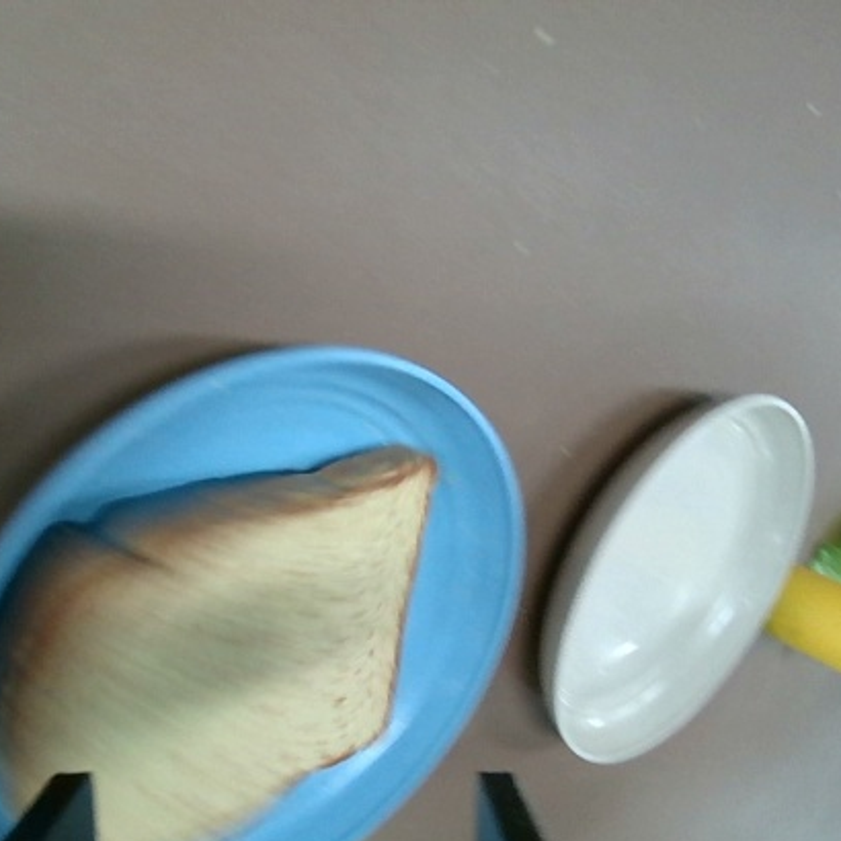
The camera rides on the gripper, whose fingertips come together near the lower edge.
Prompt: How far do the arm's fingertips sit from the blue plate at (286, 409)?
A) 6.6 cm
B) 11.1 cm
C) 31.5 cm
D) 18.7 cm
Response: B

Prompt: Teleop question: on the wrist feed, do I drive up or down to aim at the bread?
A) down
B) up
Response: B

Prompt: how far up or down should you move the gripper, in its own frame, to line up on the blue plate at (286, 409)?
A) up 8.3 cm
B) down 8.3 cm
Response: A

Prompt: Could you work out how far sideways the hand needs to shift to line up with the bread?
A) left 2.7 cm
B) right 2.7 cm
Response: A

